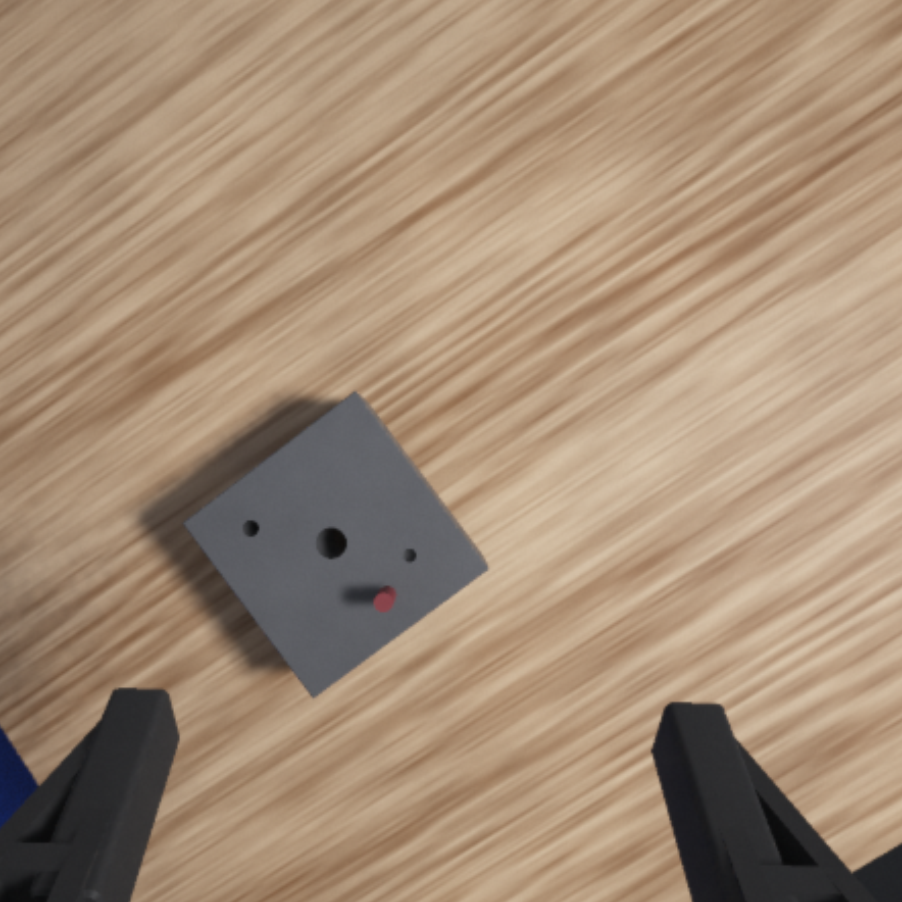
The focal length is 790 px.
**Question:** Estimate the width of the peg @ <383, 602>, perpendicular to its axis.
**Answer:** 6 millimeters

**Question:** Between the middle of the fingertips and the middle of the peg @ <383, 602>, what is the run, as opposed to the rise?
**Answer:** 19 millimeters

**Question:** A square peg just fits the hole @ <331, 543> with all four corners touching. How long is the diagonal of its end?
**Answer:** 11 millimeters

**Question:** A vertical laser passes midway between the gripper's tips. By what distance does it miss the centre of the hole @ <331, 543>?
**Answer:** 36 millimeters

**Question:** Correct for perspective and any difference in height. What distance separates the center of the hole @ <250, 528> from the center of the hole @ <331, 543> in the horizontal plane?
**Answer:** 28 millimeters

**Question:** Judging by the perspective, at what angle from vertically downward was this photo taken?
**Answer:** 1 degree

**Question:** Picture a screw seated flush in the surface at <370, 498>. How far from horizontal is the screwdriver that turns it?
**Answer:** 90 degrees

